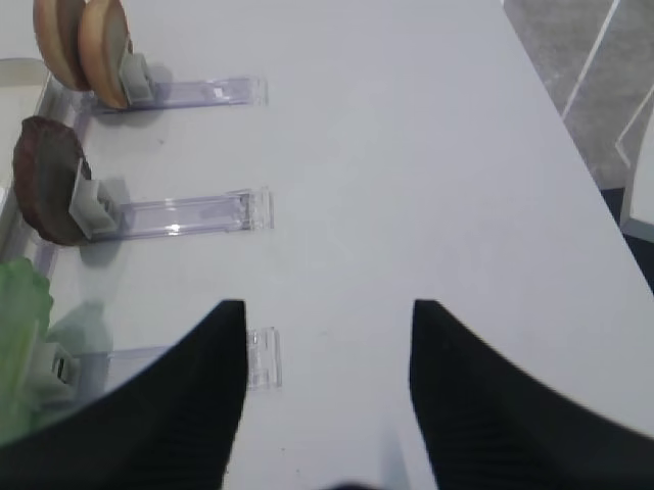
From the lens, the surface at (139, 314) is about 34.9 centimetres away.
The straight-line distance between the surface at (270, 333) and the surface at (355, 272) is 7.7 centimetres.
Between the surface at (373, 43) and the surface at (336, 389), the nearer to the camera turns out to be the surface at (336, 389).
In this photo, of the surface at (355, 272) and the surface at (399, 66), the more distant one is the surface at (399, 66).
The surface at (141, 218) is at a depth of 39.9 centimetres.
